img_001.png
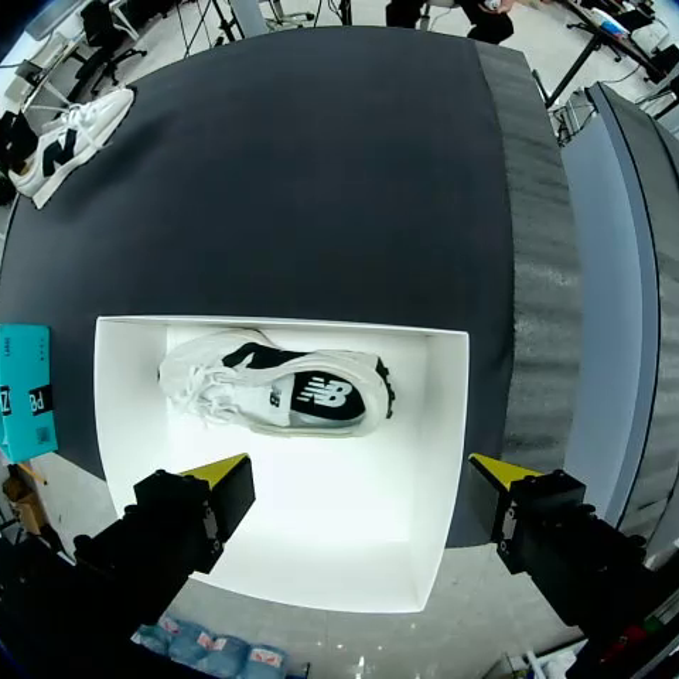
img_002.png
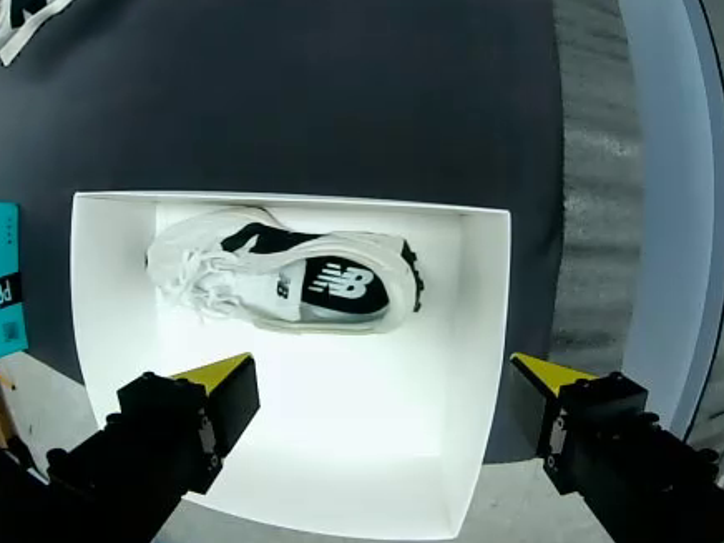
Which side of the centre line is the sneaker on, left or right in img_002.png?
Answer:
left
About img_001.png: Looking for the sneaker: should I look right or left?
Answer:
left
